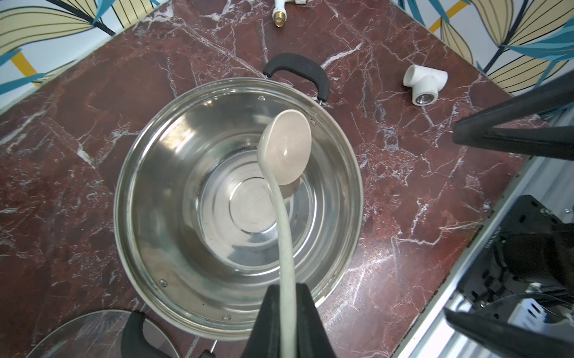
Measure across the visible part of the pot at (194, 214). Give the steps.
Actual span: about 25.8 cm
Edge pixels: (121, 260), (352, 151)
Span in the image = sqrt((352 - 121)^2 + (260 - 151)^2) = 255 px
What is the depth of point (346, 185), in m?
0.240
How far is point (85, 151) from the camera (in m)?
0.339
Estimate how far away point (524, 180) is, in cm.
34.7
